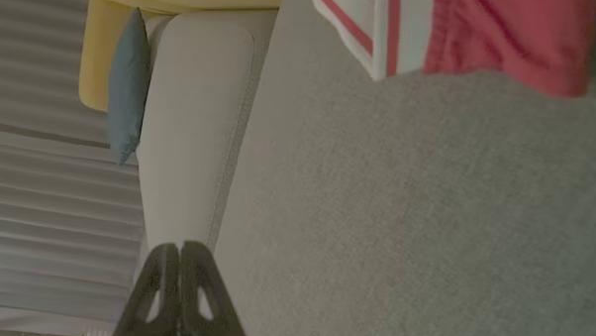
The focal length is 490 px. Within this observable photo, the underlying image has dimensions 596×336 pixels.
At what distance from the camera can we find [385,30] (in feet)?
0.574

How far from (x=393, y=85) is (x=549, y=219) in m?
0.096

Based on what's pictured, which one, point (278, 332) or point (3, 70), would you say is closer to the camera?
point (278, 332)

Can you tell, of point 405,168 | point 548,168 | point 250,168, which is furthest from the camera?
point 250,168

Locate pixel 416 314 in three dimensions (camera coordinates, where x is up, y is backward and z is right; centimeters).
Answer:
(-5.5, -19.4, 4.4)

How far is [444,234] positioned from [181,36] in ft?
3.532

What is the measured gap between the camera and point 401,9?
0.171 meters

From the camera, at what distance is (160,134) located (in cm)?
109.9

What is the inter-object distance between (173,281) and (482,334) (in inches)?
4.73

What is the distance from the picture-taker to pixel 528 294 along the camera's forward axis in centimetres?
16.0

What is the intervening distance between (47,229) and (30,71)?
1.297 metres

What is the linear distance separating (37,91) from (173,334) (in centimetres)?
394.1

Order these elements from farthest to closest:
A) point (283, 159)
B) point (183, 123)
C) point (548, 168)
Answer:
point (183, 123) → point (283, 159) → point (548, 168)

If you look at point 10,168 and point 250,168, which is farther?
point 10,168

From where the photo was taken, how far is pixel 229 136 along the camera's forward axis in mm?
658

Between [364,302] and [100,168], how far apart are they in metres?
3.886

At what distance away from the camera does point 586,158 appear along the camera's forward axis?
155 mm

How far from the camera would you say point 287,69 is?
35.8 centimetres

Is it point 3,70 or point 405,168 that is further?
point 3,70

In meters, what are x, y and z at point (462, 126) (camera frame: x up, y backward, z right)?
(0.014, -0.195, 0.057)

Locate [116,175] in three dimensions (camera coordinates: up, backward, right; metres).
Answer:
(-0.048, -3.806, -1.465)

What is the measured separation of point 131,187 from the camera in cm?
386.1

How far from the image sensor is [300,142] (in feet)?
1.013
